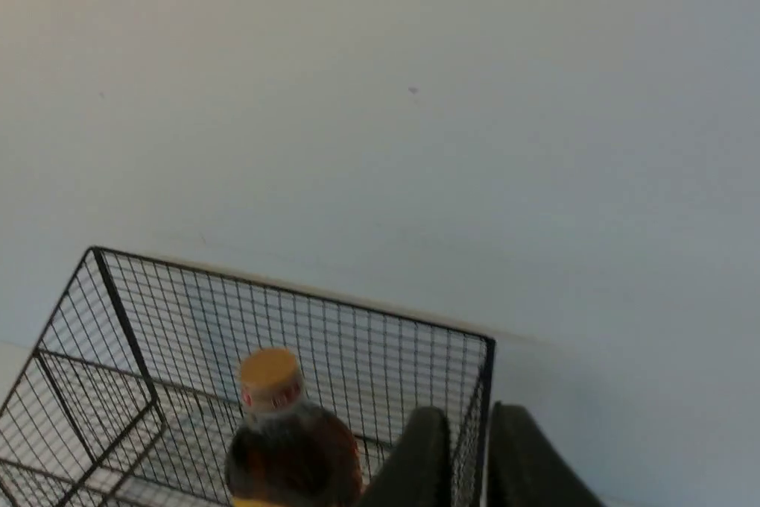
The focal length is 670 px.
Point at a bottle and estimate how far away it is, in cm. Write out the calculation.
Position in the image: (283, 448)
Edge pixels: (230, 442), (357, 442)
Apparent size = 357 - 230 = 127 px
Real size ≈ 8.0 cm
Distance = focal length × real size / apparent size = 670 × 8.0 / 127 = 42.2 cm
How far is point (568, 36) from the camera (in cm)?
37.9
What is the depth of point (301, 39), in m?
0.43
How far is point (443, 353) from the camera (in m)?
0.60
